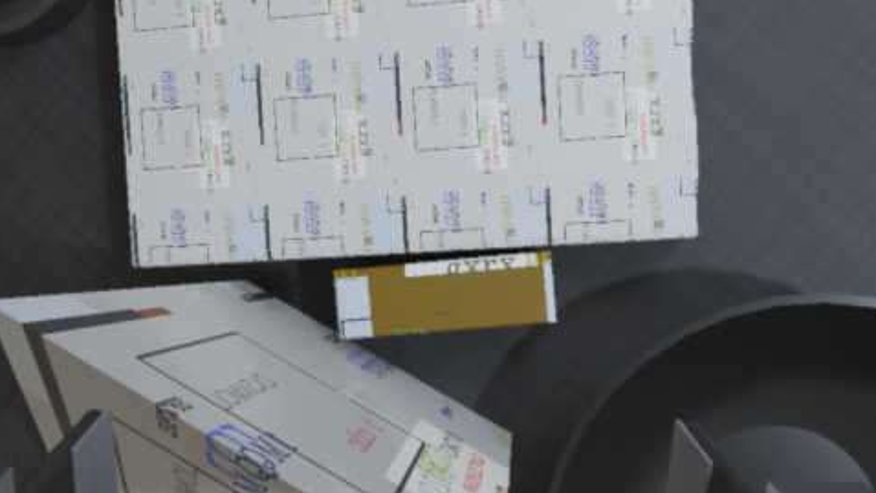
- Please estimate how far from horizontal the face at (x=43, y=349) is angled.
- 50 degrees.
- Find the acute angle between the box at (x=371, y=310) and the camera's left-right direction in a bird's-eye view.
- 5 degrees.
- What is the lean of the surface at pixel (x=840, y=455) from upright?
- 89 degrees.
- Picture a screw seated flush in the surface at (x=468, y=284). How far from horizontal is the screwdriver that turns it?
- 90 degrees.
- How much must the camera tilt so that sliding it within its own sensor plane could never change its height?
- 6 degrees.
